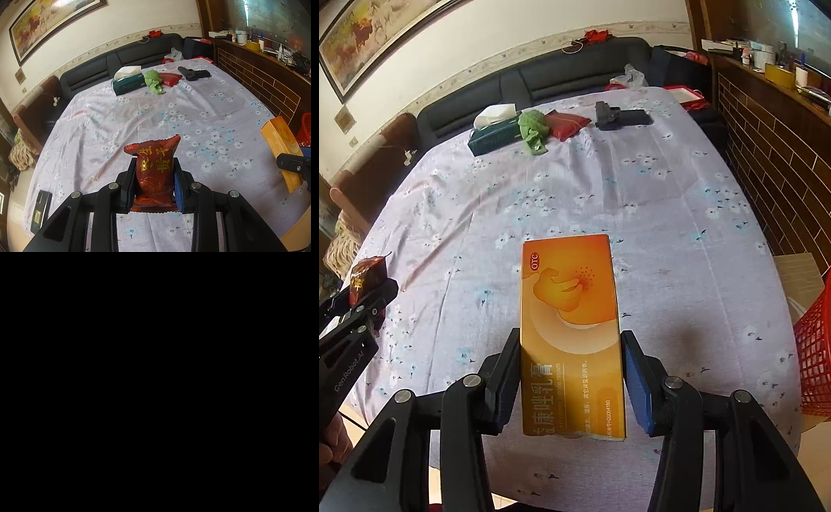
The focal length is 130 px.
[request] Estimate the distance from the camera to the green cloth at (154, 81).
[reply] 48.7 centimeters
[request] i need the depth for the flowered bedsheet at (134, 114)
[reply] 41.2 centimeters
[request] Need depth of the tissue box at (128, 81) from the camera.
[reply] 51.2 centimeters
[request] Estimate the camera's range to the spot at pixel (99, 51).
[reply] 142.3 centimeters
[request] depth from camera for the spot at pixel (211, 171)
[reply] 22.8 centimeters
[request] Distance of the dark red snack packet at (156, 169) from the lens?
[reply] 8.8 centimeters
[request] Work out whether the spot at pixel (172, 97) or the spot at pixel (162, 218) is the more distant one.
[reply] The spot at pixel (172, 97)
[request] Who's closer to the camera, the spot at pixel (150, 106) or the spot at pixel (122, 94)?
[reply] The spot at pixel (150, 106)
